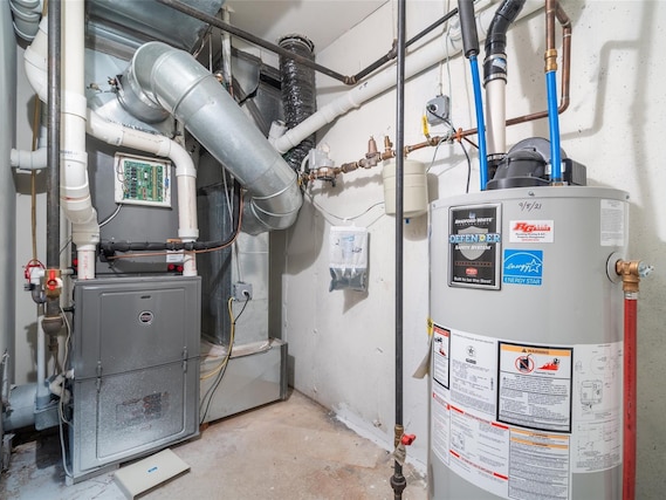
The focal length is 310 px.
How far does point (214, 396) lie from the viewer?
1.95 metres

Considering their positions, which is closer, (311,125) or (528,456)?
(528,456)

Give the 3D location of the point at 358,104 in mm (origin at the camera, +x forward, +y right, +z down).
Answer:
(1831, 158, -859)

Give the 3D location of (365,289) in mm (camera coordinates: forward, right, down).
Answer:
(1858, 203, 238)

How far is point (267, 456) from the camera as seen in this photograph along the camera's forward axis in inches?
65.1

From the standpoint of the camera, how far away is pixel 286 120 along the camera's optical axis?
2.20 m

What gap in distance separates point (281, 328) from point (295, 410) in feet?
2.23

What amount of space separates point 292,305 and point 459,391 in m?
1.87

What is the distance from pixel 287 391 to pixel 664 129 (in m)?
2.44

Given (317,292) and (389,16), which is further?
(317,292)

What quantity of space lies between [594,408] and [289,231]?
7.09ft

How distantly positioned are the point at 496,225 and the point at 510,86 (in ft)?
2.85

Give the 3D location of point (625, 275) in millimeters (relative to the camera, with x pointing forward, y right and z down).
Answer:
(642, 638, 56)

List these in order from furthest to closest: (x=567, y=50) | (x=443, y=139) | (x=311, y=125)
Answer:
(x=311, y=125) > (x=443, y=139) > (x=567, y=50)

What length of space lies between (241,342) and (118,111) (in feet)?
5.16

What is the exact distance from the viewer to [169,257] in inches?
73.6

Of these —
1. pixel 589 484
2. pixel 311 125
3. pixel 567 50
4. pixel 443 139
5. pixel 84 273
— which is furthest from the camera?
pixel 311 125

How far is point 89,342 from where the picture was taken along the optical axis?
1506mm

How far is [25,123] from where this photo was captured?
1.88 meters

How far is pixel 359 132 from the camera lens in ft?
6.32

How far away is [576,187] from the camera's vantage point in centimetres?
65

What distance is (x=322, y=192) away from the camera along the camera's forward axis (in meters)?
2.23
